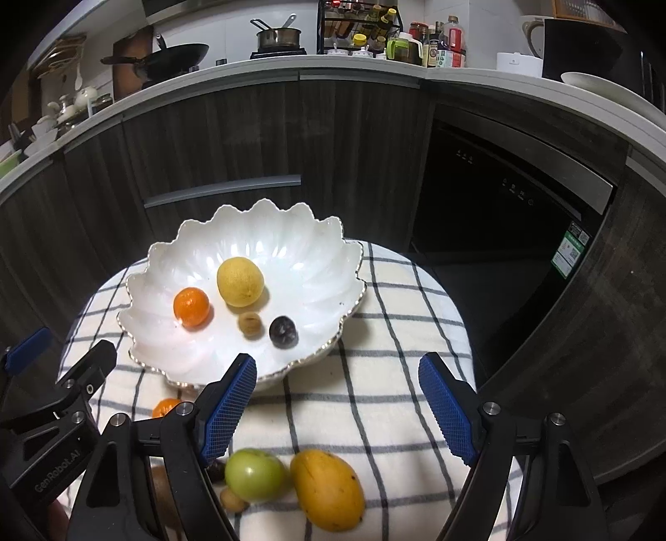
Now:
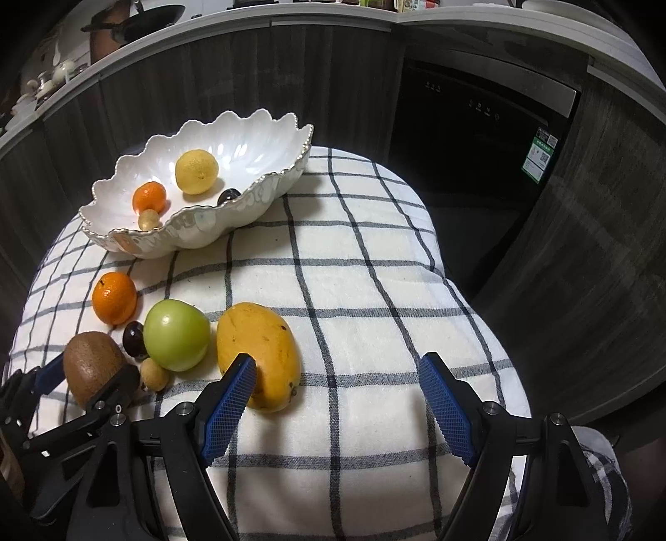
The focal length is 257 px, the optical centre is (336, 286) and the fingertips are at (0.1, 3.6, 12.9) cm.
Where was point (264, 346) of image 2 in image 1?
[340, 496]
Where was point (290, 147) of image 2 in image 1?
[335, 261]
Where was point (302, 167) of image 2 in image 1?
[358, 304]
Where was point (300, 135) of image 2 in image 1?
[347, 249]
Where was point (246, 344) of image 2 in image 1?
[325, 495]
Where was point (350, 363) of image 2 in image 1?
[399, 490]
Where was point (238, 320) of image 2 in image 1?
[315, 472]
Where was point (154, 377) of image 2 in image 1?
[233, 504]
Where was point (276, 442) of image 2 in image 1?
out of view
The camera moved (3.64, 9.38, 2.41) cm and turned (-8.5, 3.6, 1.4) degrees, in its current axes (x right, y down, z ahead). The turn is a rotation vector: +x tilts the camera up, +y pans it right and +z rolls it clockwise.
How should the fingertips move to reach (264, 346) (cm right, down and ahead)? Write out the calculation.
Match in image 1: (340, 496)
Lens distortion: too large to triangulate
Estimated depth ≈ 13.3 cm
Right of the camera ≈ -4.0 cm
Down from the camera ≈ 3.2 cm
Offset = (right, down, depth) - fingertips = (-4.0, 3.2, 13.3) - (0.1, 3.6, 12.9) = (-4.1, -0.4, 0.4) cm
Between the fingers? maybe
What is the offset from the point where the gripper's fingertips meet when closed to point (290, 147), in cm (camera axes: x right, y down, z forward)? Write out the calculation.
Match in image 1: (335, 261)
Lens distortion: too large to triangulate
Estimated depth ≈ 27.3 cm
Right of the camera ≈ -5.6 cm
Down from the camera ≈ -16.7 cm
Offset = (right, down, depth) - fingertips = (-5.6, -16.7, 27.3) - (0.1, 3.6, 12.9) = (-5.7, -20.3, 14.4) cm
Between the fingers? no
